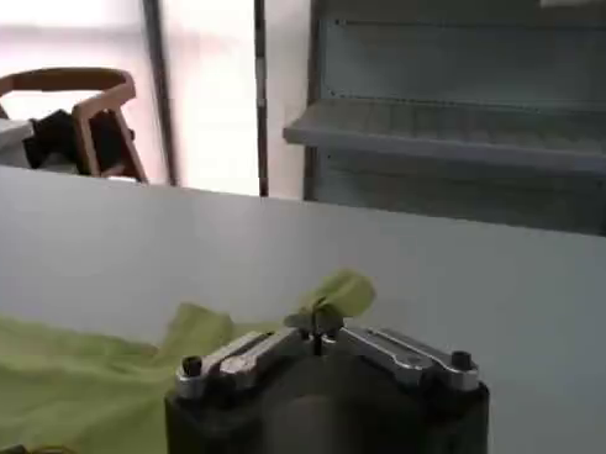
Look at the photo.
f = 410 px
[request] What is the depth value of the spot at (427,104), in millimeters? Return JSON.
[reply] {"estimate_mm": 1186}
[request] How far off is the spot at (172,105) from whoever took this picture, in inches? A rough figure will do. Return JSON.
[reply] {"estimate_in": 67}
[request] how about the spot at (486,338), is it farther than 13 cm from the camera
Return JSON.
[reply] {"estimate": true}
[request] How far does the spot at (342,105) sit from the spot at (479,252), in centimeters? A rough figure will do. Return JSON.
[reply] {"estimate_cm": 89}
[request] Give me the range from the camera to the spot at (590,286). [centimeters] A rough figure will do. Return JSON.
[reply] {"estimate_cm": 31}
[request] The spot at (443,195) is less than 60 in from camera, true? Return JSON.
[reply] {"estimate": true}
